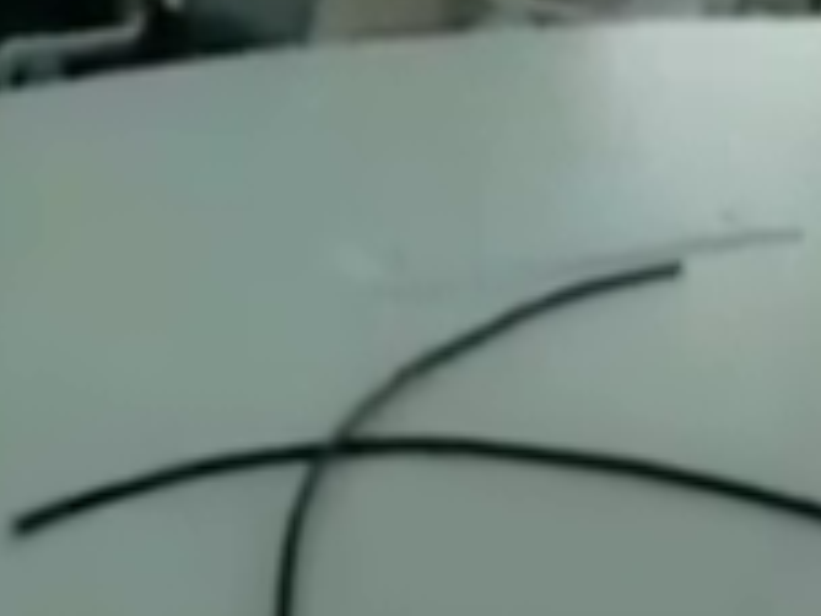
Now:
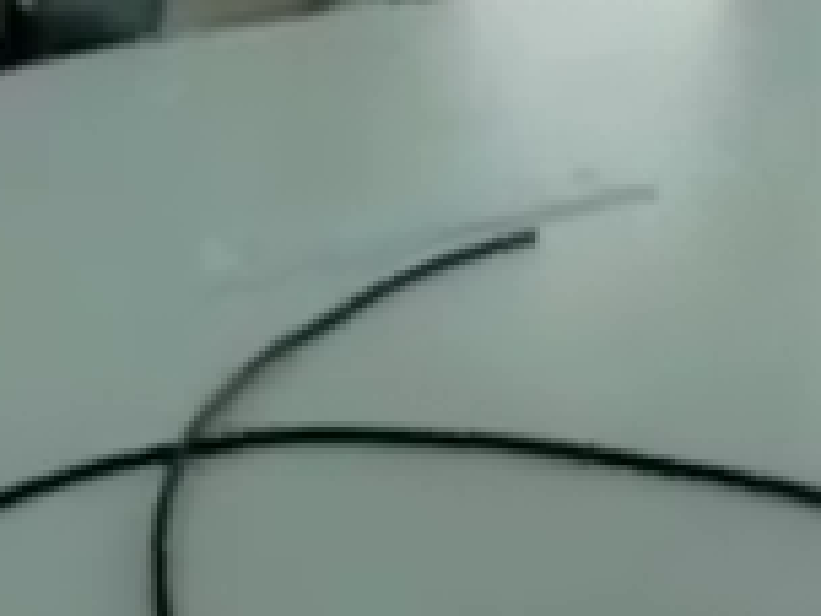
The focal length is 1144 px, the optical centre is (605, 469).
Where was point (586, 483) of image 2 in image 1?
[715, 519]
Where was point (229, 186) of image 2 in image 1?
[372, 198]
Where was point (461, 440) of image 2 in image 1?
[594, 467]
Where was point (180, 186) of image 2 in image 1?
[323, 195]
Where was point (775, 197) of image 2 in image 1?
out of view
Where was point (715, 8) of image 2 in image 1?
out of view
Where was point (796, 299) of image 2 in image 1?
out of view
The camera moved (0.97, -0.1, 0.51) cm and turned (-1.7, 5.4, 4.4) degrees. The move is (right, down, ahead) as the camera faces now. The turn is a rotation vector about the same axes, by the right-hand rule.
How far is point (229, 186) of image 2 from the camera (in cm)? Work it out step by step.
In image 1: (372, 198)
Lens distortion: too large to triangulate
Depth by eye ≈ 70.7 cm
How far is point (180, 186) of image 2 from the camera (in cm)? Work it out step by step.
In image 1: (323, 195)
Lens distortion: too large to triangulate
Depth by eye ≈ 70.8 cm
